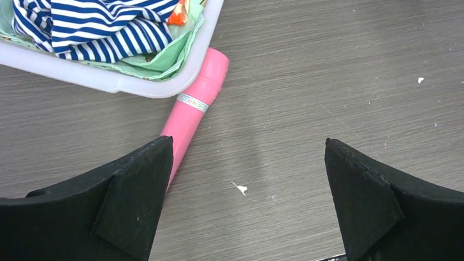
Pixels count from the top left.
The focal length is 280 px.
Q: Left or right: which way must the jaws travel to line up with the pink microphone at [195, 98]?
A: Left
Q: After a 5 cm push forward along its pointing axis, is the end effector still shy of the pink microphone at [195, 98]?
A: Yes
